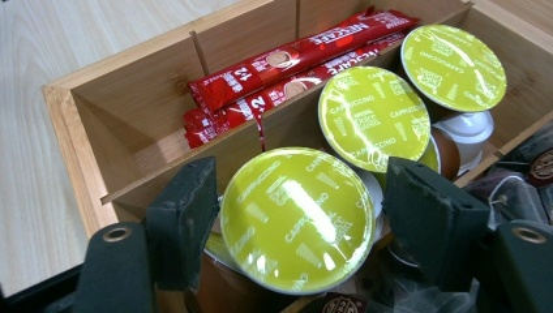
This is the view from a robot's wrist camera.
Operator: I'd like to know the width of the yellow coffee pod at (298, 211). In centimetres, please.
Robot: 4.4 centimetres
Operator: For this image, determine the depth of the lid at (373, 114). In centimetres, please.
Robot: 12.7 centimetres
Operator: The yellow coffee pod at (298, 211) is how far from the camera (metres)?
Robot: 0.081 metres
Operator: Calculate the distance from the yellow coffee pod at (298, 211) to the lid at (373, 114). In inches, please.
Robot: 2.7 inches
